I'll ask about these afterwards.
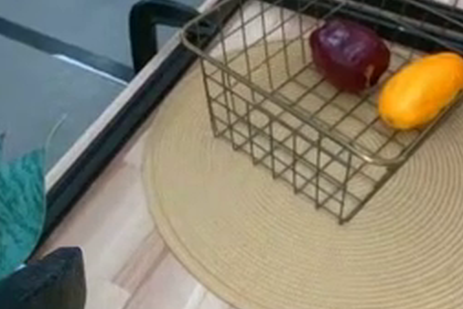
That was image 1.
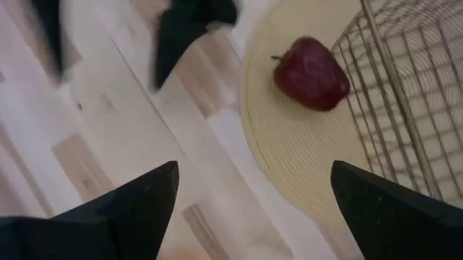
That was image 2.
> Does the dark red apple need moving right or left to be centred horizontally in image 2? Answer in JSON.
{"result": "left"}
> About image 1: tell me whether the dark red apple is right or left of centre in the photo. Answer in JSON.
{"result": "right"}
